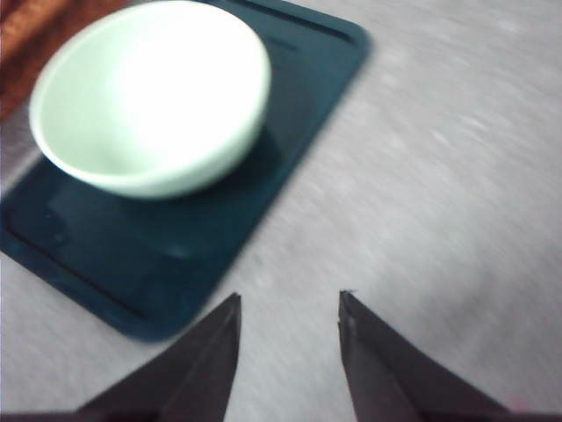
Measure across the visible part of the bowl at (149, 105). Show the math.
Physical size ≈ 13.1 cm
Edge pixels: (38, 78), (263, 116)
Apparent size = √((263 - 38)² + (116 - 78)²) = 228 px
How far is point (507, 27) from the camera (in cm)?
29.7
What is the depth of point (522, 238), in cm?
23.0
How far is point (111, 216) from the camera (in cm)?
25.6
